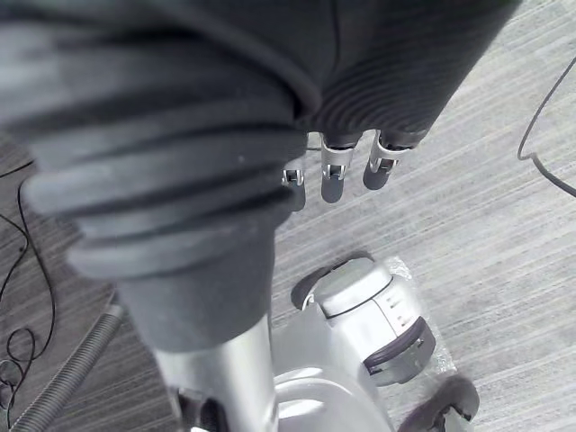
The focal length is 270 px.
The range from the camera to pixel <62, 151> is 5.6 cm.
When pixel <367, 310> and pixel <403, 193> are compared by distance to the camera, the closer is pixel <367, 310>.
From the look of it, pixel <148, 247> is 6.5 cm from the camera.
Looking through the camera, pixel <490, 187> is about 52.0 cm away.
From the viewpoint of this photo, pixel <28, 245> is 77.8 cm away.
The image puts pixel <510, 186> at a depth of 51.4 cm.
